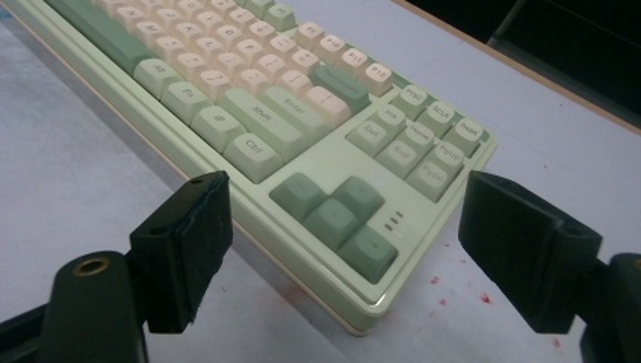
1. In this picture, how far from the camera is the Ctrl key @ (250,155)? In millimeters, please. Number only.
145
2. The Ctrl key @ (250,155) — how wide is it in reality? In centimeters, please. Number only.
2
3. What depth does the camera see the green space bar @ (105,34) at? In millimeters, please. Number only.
177
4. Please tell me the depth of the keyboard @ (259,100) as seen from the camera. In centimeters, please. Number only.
18
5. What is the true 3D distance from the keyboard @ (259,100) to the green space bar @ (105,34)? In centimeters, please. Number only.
9
